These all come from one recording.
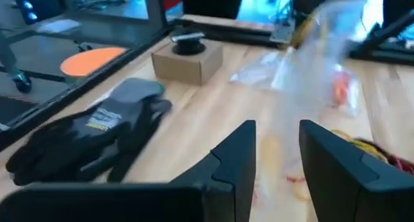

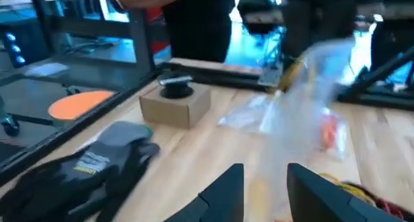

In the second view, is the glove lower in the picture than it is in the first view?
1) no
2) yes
2
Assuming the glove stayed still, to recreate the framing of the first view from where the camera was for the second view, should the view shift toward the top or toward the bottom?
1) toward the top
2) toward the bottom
2
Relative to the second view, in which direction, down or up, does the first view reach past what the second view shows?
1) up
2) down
2
